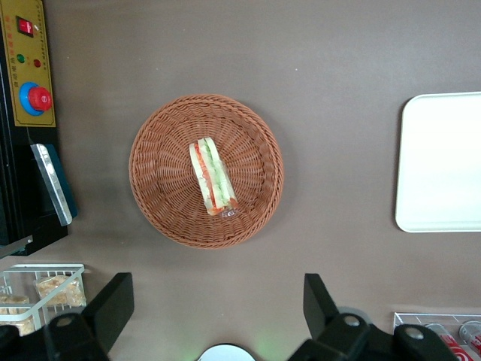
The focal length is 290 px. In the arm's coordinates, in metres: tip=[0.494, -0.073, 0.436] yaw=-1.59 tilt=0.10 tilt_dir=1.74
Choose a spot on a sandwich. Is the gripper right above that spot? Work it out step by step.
Sandwich: pixel (213, 177)
Spot straight below the gripper: (255, 171)
Gap right in the picture ~ -0.076 m
Gap up in the picture ~ -0.003 m
Picture right, in the arm's axes = (cos(yaw), sin(yaw)) = (cos(-1.59), sin(-1.59)) = (-0.019, -1.000)
Picture up, in the arm's axes = (-sin(yaw), cos(yaw)) = (1.000, -0.019)
Move = gap right * picture right + gap up * picture up = -0.076 * (-0.019, -1.000) + (-0.003) * (1.000, -0.019) = (-0.002, 0.076) m
New position = tip + move = (0.494, -0.073) + (-0.002, 0.076) = (0.492, 0.003) m
Distance to move = sqrt((-0.002)**2 + 0.076**2) = 0.076 m
Lined up (within 0.02 m)? 0.076 >= 0.02, so no
